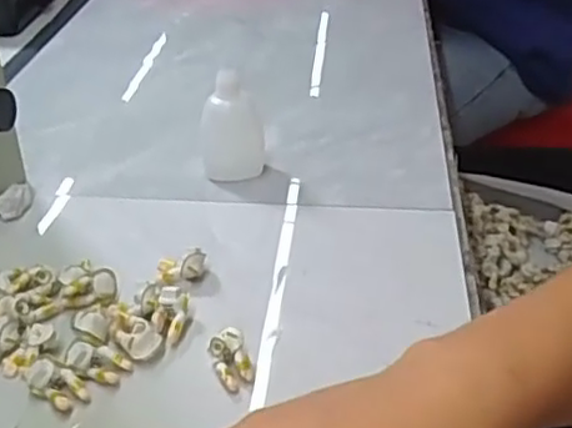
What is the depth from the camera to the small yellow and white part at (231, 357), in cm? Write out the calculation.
Opposite edges: (217, 333), (239, 392)
True span across the line of sight ≈ 3.2 cm
Apparent span = √((239 - 217)² + (392 - 333)²) = 63 px
Focal length ≈ 750 px
Distance = focal length × true span / apparent span = 750 × 3.2 / 63 = 38.1 cm
